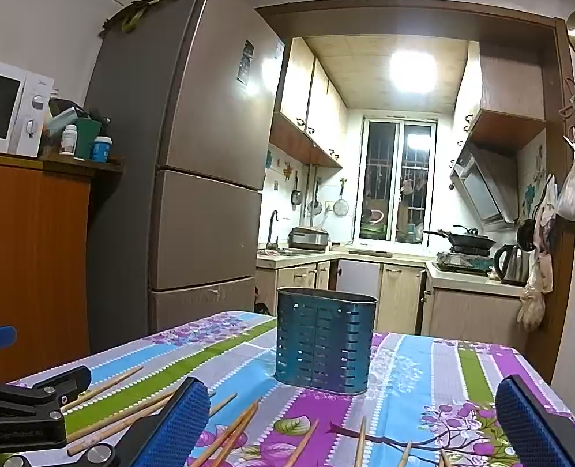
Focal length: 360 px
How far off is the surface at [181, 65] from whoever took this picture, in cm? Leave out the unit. 98.0
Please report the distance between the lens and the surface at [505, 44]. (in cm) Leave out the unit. 143.7
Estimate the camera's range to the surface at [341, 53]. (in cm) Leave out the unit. 245.6
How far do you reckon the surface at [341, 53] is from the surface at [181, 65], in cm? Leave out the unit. 185.1
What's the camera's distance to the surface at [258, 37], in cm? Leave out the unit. 126.7
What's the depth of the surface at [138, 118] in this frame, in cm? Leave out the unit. 105.3
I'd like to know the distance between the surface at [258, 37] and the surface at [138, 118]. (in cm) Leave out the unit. 57.4
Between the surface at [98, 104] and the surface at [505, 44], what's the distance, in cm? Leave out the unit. 193.7
